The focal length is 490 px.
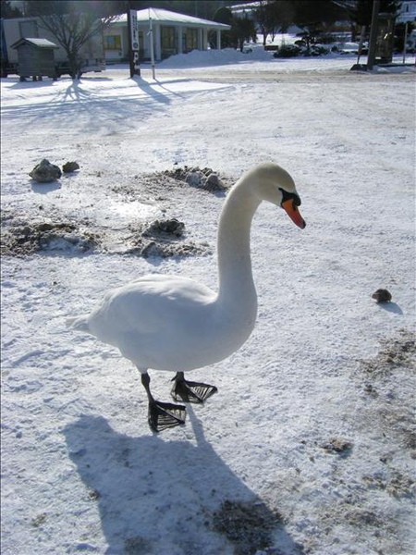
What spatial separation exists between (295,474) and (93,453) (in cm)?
100

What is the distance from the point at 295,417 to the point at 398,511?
68 cm

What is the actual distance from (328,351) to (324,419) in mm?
640

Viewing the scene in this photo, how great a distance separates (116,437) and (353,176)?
542 cm

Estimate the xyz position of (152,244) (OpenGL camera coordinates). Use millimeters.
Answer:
(-519, 309, -4602)

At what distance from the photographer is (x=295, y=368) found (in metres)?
3.01

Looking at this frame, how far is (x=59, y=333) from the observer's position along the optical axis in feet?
11.1

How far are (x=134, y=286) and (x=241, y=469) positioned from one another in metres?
1.08

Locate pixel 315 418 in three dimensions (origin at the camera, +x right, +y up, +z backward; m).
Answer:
(0.58, -0.76, -2.63)

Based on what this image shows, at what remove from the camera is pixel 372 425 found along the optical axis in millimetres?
2564

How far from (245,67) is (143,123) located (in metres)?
21.5

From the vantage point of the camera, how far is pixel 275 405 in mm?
2723

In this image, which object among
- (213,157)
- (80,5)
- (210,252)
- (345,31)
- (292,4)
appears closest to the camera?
(210,252)

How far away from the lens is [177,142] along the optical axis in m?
9.16

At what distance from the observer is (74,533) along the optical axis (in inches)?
81.3

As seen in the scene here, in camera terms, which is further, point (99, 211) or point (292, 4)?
point (292, 4)

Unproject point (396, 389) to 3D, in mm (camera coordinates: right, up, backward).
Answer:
(1082, -646, -2809)

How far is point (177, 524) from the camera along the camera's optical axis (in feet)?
6.86

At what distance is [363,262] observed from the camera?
173 inches

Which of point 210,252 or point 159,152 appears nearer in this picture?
point 210,252

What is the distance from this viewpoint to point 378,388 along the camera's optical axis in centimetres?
284

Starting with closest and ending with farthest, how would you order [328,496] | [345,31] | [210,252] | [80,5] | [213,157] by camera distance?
[328,496]
[210,252]
[213,157]
[80,5]
[345,31]

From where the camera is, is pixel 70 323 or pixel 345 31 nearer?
pixel 70 323
